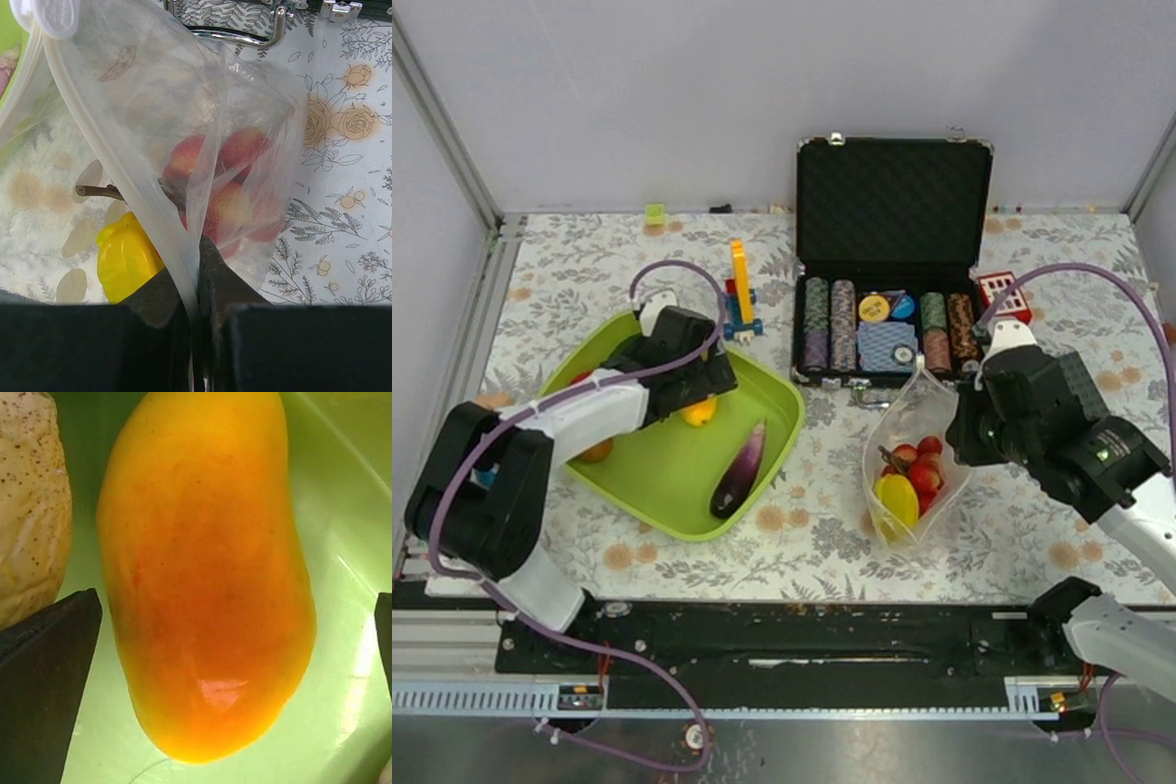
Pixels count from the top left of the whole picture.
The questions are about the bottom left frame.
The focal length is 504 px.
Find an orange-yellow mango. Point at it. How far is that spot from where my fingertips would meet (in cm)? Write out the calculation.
Where the fingertips would meet: at (235, 604), depth ≈ 14.9 cm
Orange-yellow mango: at (206, 559), depth ≈ 12.5 cm
Ahead = object depth - fingertip depth = 12.5 - 14.9 = -2.4 cm
Right of the fingertips ≈ -0.7 cm
Down from the fingertips ≈ -1.4 cm
Distance = sqrt(ahead^2 + right^2 + down^2) = sqrt((-2.4)^2 + (-0.7)^2 + (-1.4)^2) = 2.9 cm
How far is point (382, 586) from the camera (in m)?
0.191
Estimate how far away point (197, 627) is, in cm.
12.7
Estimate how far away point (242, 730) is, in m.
0.136
